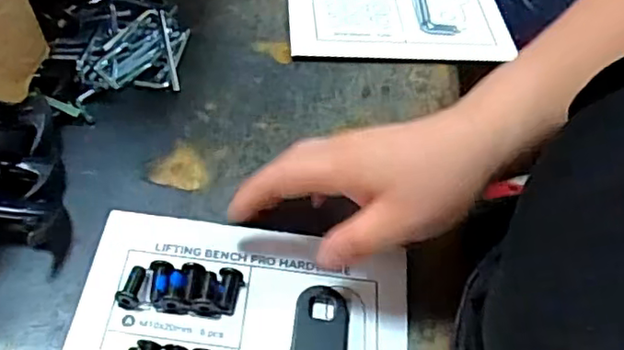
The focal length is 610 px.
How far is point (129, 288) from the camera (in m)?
0.354
